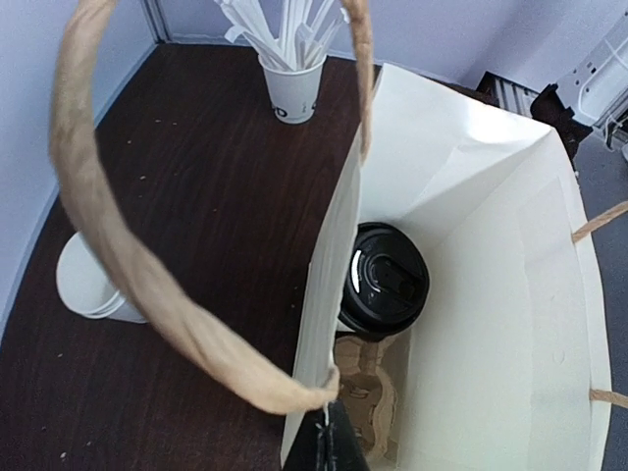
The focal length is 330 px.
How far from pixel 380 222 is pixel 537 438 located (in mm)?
178

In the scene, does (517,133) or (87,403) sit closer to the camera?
(517,133)

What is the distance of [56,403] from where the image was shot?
0.306 m

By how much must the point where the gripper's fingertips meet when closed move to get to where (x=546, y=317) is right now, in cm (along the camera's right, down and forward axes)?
(11.7, -1.5, 5.1)

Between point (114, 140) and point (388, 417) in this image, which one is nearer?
point (388, 417)

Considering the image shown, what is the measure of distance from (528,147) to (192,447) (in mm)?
419

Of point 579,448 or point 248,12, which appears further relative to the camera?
point 248,12

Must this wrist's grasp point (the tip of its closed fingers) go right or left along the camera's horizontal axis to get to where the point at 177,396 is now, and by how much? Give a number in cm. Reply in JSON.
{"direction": "left", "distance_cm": 16.8}

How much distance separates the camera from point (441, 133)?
167 millimetres

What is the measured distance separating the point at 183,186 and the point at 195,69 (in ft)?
0.881

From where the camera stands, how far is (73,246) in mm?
259

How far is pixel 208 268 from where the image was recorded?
1.269ft

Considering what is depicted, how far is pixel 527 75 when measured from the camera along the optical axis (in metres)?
0.517

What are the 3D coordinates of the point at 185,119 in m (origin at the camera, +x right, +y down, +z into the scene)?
(-0.220, -0.204, 0.475)

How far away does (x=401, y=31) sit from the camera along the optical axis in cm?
50.4

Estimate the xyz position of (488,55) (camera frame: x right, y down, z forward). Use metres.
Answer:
(0.318, -0.365, 0.507)

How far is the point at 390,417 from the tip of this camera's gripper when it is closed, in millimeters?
225

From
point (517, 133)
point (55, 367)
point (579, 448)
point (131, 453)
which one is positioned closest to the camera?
point (579, 448)

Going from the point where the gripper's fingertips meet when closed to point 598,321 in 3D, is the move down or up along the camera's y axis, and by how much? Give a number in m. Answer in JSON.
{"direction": "up", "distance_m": 0.018}

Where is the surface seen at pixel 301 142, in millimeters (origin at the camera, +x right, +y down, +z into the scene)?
(-30, -148, 461)

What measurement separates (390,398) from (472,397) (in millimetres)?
113

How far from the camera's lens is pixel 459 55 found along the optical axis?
1.714ft

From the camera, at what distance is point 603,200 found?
0.453 metres

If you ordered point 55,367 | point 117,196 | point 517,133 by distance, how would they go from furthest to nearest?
point 117,196
point 55,367
point 517,133

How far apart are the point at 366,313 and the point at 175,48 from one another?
2.142ft

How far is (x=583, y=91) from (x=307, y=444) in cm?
45.6

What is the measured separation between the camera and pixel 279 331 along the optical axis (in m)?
0.363
